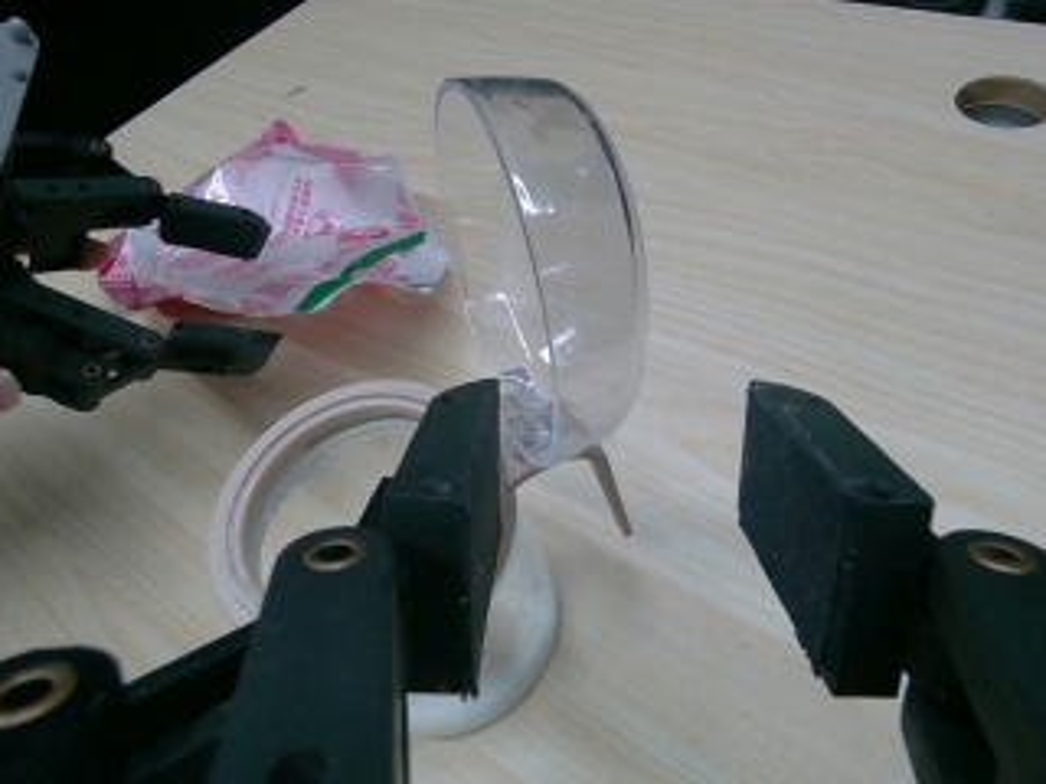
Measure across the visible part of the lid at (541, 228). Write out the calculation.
Physical size ≈ 7.0 cm
Endpoints: (498, 79), (603, 440)
Apparent size = √((603 - 498)² + (440 - 79)²) = 376 px
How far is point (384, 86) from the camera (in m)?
0.496
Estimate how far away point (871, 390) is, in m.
0.284
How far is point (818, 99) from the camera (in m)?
0.404
